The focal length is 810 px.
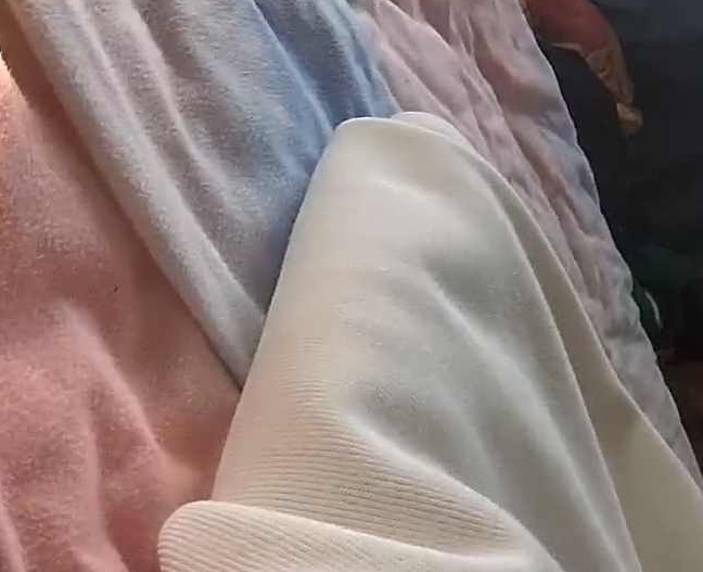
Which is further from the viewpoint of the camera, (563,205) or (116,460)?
(563,205)

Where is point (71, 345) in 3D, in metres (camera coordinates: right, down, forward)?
(-0.058, 0.011, 0.161)

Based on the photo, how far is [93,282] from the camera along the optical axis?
0.17m

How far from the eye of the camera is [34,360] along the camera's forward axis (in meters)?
0.15

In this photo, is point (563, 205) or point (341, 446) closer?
point (341, 446)

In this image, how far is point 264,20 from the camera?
267 mm

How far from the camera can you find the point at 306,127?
0.27m

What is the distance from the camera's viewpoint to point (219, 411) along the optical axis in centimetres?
19.4

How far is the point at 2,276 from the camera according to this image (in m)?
0.15

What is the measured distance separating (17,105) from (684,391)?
6.114 ft

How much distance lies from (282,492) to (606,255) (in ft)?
2.08

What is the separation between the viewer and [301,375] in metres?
0.16

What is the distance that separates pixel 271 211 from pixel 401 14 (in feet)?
0.81

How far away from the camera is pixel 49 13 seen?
165 mm

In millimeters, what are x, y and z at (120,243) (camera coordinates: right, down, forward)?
(-52, -11, 180)

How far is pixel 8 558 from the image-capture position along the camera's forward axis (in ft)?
0.41

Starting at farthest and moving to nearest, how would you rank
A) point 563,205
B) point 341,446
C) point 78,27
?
point 563,205 > point 78,27 > point 341,446

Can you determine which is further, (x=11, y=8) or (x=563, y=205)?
(x=563, y=205)

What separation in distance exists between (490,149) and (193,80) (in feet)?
1.03

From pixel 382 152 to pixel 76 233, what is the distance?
0.10 metres

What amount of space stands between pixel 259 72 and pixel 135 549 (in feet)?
0.52

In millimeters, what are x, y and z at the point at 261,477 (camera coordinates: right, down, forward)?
(-17, 35, 146)

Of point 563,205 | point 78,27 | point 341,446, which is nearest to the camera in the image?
point 341,446
